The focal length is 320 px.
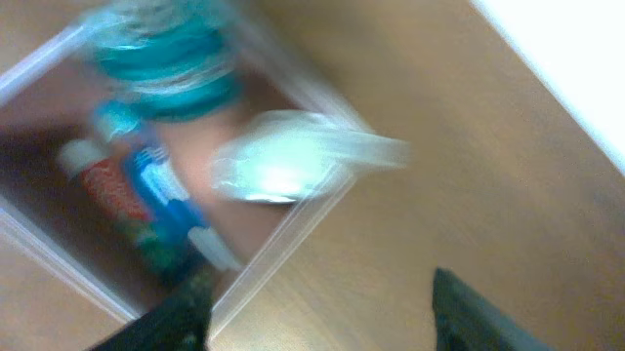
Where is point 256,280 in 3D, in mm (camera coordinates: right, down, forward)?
(-50, 100, 299)

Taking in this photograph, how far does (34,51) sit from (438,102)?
0.406 meters

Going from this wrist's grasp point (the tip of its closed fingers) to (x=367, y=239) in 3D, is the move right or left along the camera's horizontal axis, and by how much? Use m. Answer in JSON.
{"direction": "right", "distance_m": 0.060}

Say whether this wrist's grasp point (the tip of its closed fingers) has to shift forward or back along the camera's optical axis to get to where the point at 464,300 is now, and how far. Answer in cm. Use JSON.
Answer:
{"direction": "back", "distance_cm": 2.1}

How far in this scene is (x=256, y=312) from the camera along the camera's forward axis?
296mm

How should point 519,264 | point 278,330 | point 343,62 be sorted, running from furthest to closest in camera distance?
point 519,264 > point 343,62 > point 278,330

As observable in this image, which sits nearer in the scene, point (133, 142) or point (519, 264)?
point (133, 142)

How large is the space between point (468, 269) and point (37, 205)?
424 mm

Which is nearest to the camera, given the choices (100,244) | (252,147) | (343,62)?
(252,147)

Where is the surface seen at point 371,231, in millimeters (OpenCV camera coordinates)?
(65, 60, 332)

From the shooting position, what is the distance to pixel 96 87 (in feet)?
0.937

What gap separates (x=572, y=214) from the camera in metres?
0.396

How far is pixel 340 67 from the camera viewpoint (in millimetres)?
346

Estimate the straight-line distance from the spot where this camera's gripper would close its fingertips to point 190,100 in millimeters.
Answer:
211

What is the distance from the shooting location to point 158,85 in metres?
0.212

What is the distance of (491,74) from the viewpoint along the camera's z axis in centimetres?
39.3

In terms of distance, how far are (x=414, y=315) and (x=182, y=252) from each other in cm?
24.3

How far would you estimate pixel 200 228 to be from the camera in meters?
0.290

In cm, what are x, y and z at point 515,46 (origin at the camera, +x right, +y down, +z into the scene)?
(26.6, -16.6, 40.6)

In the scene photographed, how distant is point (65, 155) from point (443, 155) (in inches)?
14.84

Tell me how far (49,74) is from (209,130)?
145 mm

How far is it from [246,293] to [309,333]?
0.073m

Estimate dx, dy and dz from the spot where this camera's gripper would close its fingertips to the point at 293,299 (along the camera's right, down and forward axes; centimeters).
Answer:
(-1.5, 8.6, 21.0)

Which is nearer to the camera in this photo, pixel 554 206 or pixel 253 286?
pixel 253 286

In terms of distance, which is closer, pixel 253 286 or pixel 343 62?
pixel 253 286

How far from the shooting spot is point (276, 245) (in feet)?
1.009

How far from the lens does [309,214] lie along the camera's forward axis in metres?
0.318
